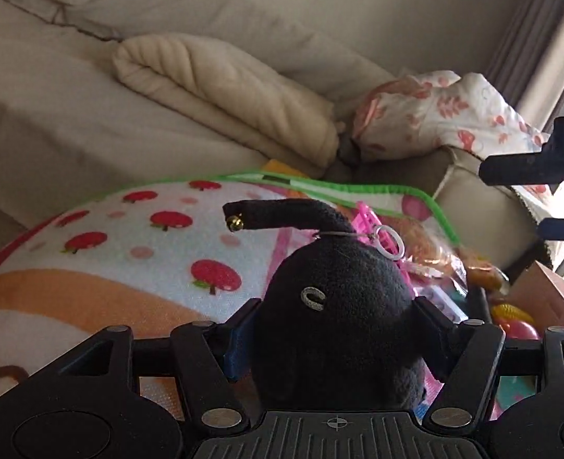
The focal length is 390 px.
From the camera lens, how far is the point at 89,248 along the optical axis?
0.722 feet

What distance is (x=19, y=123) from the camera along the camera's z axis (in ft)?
1.565

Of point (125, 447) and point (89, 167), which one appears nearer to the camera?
point (125, 447)

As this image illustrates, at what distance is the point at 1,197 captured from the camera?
52.5 cm

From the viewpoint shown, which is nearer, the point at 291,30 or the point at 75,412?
the point at 75,412

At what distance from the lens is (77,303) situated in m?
0.170

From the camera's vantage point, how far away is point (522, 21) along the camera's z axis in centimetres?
85.2

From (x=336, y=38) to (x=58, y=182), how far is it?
101.4cm

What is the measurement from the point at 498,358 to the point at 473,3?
1418 millimetres

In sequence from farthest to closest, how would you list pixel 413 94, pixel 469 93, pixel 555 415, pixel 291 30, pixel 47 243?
pixel 291 30 → pixel 413 94 → pixel 469 93 → pixel 47 243 → pixel 555 415

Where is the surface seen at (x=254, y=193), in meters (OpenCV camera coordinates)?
(-0.025, -0.032, 0.356)

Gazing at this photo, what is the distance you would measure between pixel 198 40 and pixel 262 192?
0.456 metres

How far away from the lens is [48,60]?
594 mm

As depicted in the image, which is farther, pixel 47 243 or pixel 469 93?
pixel 469 93

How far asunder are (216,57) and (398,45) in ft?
2.598

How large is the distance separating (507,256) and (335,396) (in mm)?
524

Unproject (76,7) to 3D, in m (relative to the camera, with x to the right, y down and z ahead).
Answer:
(-0.659, -0.658, 0.936)

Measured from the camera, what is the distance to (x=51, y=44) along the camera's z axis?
0.670m

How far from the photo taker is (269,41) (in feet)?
3.212

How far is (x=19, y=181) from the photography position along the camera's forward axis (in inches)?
20.15

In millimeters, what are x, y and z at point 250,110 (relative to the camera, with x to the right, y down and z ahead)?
(-56, -201, 642)

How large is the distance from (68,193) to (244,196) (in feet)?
1.079

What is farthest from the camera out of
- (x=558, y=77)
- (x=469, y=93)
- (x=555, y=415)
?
(x=558, y=77)
